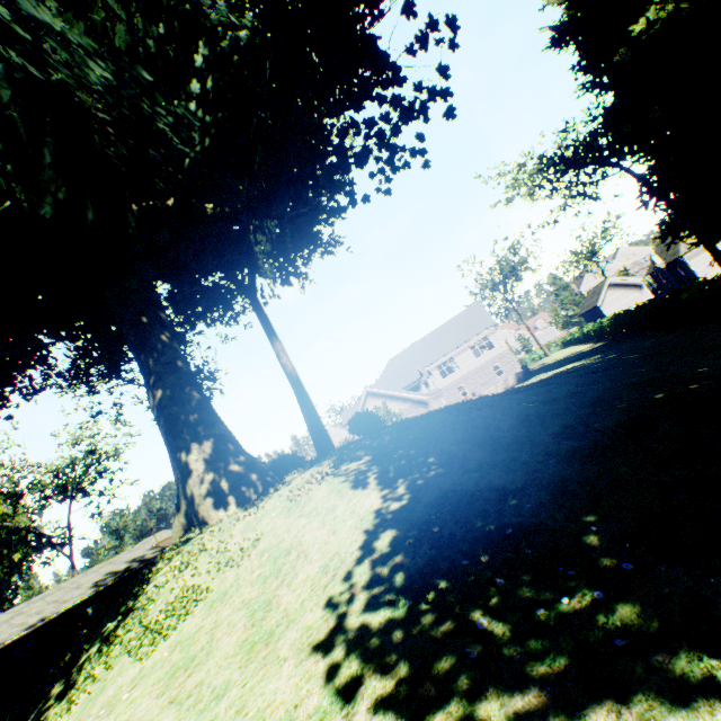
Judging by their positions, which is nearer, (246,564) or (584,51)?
(246,564)

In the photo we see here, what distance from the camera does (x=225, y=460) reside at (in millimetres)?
12719

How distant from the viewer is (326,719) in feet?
10.6

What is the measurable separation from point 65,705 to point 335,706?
7463 millimetres

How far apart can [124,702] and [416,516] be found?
5175 millimetres

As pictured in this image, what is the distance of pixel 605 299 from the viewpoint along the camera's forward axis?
149ft

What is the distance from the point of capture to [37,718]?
7641mm

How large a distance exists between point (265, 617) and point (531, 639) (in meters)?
4.28

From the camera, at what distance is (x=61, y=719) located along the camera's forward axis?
6.48 m

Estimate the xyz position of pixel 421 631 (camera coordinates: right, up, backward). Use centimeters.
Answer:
(63, -276, -368)

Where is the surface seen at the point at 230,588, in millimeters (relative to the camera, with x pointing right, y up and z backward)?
(-2576, -4516, -7137)

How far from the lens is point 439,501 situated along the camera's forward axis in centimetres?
624

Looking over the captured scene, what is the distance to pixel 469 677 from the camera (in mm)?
2846

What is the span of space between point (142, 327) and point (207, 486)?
6.21m

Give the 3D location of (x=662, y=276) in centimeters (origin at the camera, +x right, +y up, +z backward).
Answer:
(3993, 1108, -4759)

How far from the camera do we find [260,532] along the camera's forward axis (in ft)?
29.2

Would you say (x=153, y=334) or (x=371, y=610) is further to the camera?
(x=153, y=334)

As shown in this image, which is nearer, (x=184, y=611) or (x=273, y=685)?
(x=273, y=685)

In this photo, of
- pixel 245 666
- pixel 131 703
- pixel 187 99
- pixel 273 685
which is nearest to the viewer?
pixel 273 685

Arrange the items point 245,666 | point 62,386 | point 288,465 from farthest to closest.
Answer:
1. point 62,386
2. point 288,465
3. point 245,666

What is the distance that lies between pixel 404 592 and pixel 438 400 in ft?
131

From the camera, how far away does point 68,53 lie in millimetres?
7426

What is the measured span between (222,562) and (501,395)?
9.76 metres
